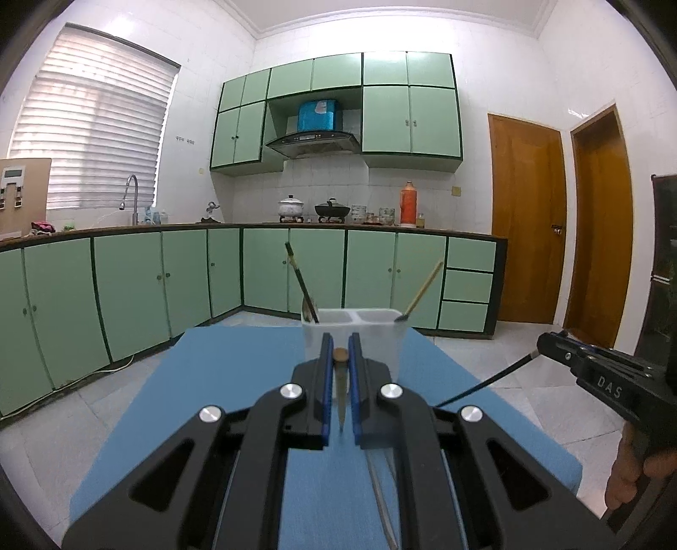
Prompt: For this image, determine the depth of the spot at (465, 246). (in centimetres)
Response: 168.5 centimetres.

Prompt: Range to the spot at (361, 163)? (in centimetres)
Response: 231.0 centimetres.

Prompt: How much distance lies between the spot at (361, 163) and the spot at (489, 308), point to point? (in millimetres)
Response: 1705 millimetres.

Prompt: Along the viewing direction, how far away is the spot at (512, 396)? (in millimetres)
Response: 1038 millimetres.

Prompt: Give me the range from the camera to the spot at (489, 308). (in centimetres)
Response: 170.2 centimetres.

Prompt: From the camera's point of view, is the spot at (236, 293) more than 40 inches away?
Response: Yep.

